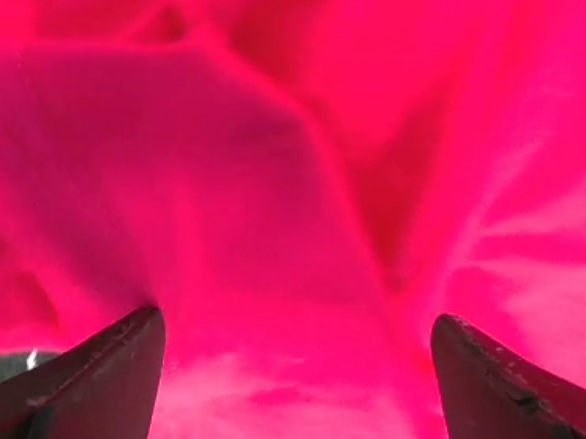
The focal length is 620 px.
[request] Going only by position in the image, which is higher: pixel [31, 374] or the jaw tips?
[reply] the jaw tips
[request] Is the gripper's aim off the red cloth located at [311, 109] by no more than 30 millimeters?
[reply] no
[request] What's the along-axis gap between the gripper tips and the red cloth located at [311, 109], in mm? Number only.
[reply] 29
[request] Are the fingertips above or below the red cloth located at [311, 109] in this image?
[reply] below
